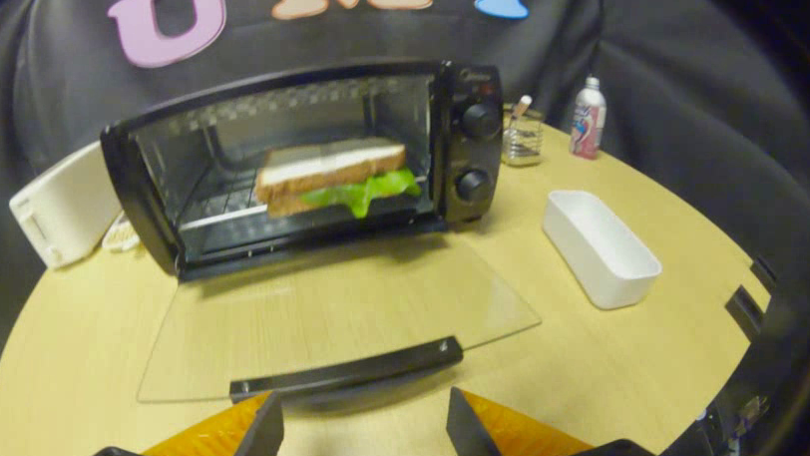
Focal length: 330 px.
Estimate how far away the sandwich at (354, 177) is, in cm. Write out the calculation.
Real size ≈ 12.2 cm
Edges: (254, 192), (410, 170)
Size in pixels = √((410 - 254)² + (192 - 170)²) = 158 px
Depth = focal length × real size / size in pixels = 330 × 12.2 / 158 = 25.5 cm
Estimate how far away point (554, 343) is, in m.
0.220
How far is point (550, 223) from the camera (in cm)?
30.8
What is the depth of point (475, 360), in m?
0.218
